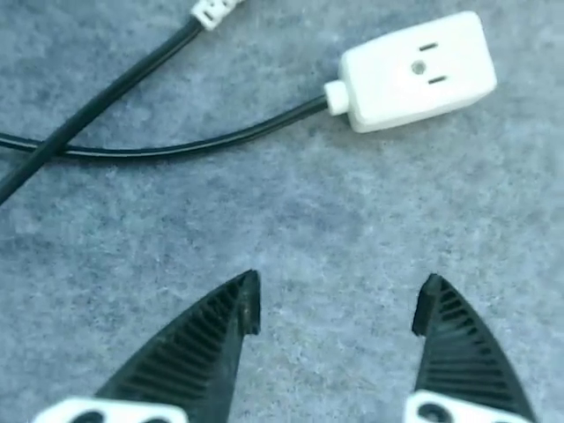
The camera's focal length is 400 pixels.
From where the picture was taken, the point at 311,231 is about 0.15 m away.
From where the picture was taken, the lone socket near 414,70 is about 0.13 m away.
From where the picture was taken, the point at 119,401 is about 0.08 m away.
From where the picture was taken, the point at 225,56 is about 0.15 m away.
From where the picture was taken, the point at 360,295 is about 0.15 m away.
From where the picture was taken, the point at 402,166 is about 0.15 m away.
